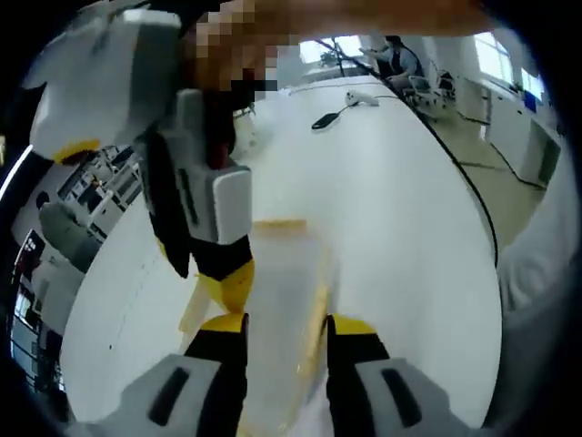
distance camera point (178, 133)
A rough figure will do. 0.05 m
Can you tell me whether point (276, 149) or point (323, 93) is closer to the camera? Point (276, 149)
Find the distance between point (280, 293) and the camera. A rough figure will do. 0.21 m
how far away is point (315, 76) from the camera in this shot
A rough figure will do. 2.17 m
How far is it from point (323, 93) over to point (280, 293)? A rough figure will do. 0.99 m
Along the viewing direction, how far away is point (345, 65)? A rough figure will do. 1.85 m
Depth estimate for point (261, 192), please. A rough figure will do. 0.35 m
